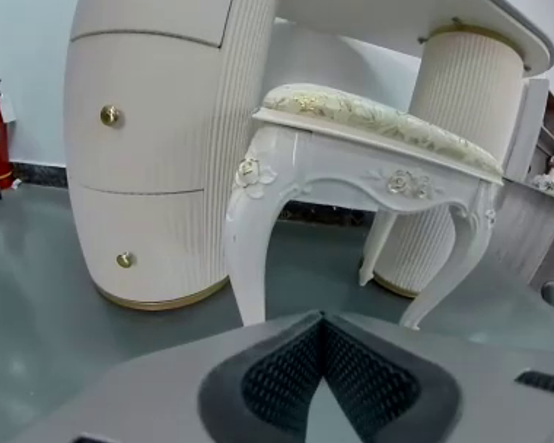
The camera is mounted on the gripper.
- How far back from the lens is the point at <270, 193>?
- About 19.1 centimetres from the camera.
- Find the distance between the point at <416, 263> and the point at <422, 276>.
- Best guess: 4.6 centimetres.
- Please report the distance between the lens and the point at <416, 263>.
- 47.7 centimetres, roughly.
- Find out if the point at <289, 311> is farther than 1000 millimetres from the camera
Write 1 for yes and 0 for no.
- 0
